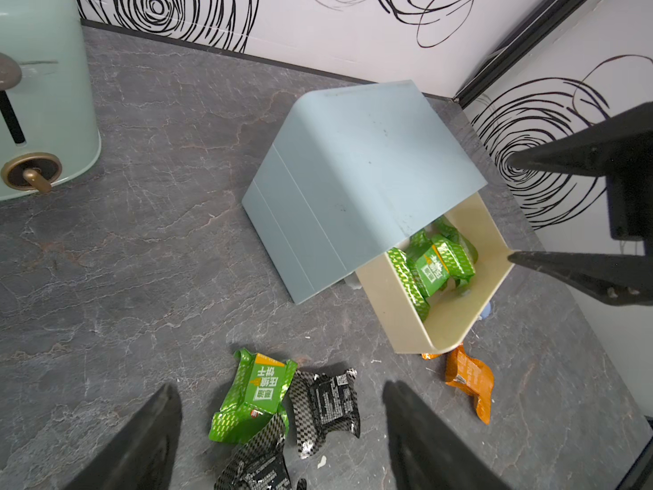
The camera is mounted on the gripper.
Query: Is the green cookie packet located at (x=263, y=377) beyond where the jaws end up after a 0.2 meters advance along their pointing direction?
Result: no
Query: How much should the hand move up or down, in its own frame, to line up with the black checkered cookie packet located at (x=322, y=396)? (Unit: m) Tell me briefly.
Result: Move the gripper 0.181 meters down.
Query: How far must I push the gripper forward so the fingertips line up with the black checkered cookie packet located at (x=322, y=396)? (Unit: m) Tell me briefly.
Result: Approx. 0.126 meters.
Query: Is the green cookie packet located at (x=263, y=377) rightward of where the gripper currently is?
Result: no
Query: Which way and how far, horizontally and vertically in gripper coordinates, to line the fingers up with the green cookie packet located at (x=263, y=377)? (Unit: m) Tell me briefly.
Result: The gripper should go 0.017 meters left and 0.150 meters down.
